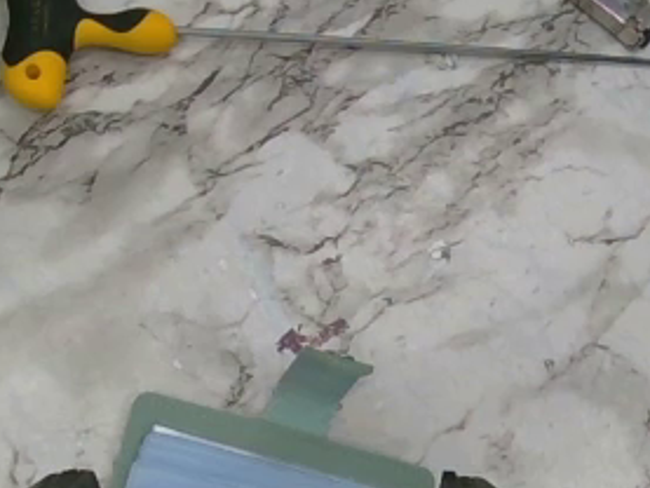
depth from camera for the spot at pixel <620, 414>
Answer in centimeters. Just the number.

32.7

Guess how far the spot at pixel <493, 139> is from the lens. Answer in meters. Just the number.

0.339

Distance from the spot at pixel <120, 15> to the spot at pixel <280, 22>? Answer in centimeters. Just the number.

5.6

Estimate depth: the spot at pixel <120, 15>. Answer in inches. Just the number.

12.3

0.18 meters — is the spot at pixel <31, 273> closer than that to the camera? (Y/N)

N.

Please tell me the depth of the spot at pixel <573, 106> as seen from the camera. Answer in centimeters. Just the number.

34.7

